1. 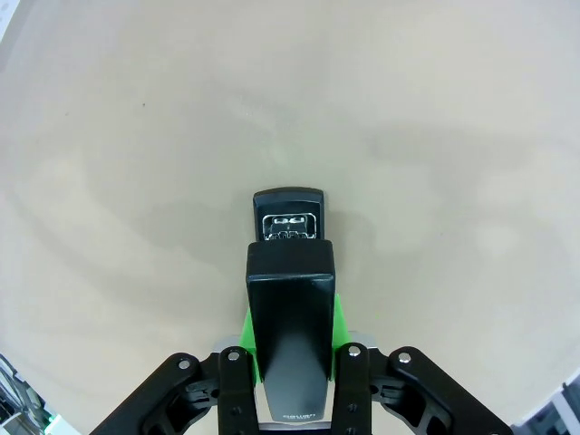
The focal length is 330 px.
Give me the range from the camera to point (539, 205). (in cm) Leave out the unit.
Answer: 13.2
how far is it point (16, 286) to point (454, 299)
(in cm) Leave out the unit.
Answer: 34.0
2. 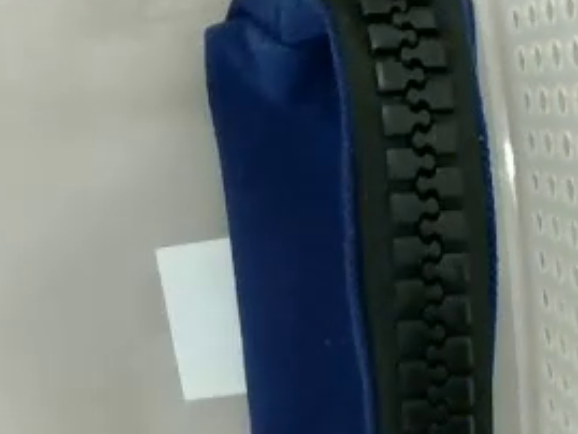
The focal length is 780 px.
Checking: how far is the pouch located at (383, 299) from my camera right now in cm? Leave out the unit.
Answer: 14.3
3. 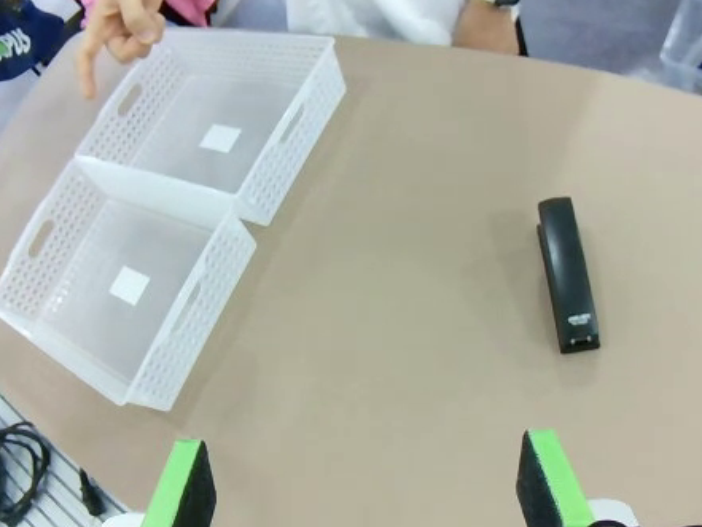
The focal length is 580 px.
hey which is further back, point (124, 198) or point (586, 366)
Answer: point (124, 198)
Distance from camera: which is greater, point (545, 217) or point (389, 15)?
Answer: point (389, 15)
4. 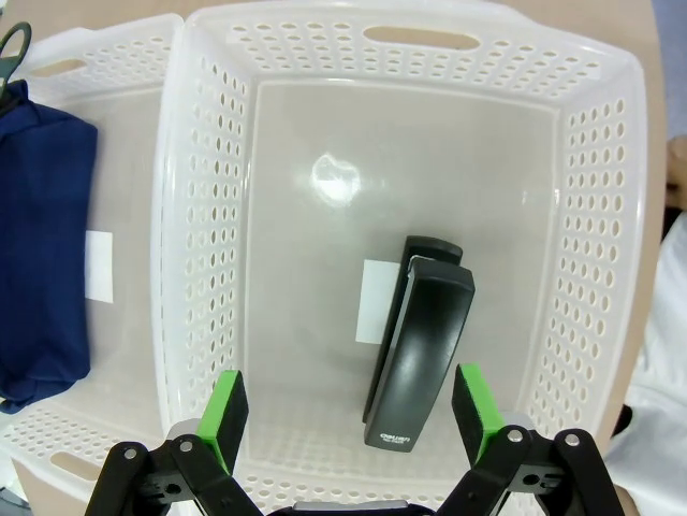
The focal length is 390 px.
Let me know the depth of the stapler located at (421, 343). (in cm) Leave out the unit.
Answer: 17.5
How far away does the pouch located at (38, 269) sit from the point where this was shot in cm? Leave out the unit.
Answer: 20.9
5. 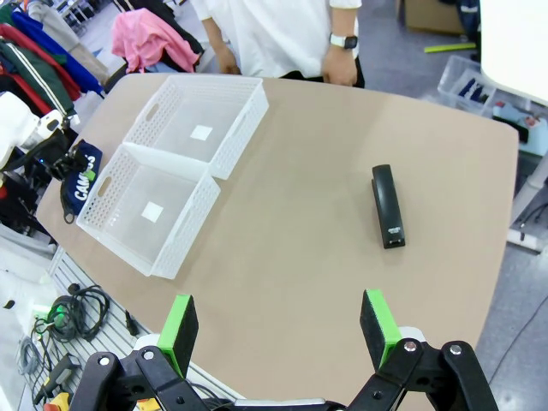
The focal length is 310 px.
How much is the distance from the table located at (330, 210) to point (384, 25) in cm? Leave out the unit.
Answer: 216.1
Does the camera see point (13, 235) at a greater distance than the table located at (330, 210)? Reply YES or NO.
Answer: YES.
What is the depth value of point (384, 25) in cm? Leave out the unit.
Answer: 195.7
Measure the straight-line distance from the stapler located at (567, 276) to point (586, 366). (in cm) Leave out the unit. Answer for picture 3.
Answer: 7.5
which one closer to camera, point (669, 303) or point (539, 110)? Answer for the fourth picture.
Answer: point (539, 110)
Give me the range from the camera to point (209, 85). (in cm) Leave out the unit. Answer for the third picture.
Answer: 74.1
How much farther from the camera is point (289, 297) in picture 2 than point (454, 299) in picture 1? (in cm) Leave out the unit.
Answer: 4.6
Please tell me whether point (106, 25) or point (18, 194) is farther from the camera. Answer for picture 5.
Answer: point (106, 25)
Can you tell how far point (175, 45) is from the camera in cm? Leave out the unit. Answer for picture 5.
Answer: 195.6
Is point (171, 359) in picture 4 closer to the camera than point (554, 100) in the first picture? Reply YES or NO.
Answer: NO.
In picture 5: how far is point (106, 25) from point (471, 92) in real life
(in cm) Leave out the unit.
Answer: 535.0
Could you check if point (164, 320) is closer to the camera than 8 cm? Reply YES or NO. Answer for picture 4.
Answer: NO.
